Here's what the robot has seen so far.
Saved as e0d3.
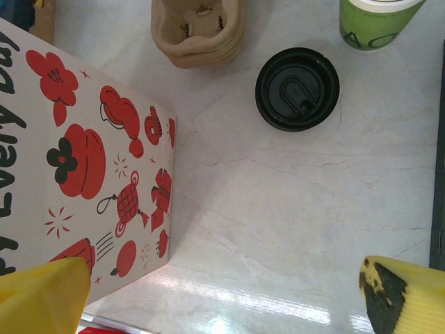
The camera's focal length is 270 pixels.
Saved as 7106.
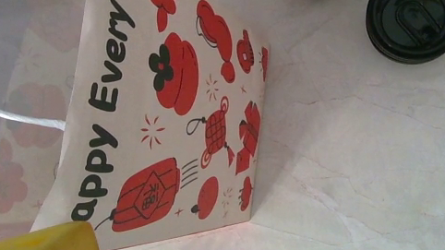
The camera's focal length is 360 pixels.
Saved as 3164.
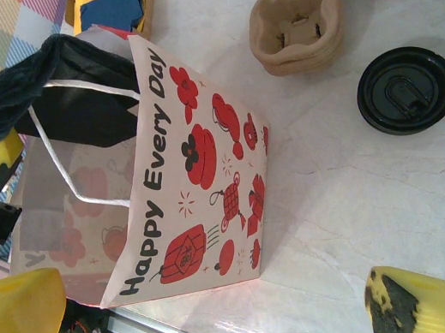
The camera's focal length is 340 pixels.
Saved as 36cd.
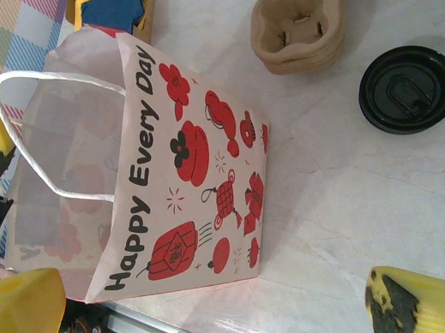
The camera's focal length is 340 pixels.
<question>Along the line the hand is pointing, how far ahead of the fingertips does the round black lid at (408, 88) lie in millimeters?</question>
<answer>around 290 mm</answer>
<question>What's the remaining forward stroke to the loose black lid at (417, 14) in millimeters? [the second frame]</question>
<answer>around 288 mm</answer>
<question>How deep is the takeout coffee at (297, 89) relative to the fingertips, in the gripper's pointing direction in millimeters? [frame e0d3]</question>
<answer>around 257 mm</answer>
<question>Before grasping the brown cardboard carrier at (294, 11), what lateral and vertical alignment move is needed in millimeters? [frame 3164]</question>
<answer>right by 106 mm / up by 51 mm</answer>
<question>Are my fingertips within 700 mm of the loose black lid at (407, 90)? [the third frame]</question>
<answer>yes</answer>
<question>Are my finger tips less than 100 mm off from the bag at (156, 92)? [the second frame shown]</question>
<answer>no</answer>
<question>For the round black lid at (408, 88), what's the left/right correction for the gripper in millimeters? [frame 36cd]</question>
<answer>right by 213 mm</answer>
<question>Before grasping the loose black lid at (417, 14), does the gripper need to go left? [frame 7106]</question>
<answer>no</answer>
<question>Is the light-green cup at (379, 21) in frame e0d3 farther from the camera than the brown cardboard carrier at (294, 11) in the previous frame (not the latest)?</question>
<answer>no</answer>
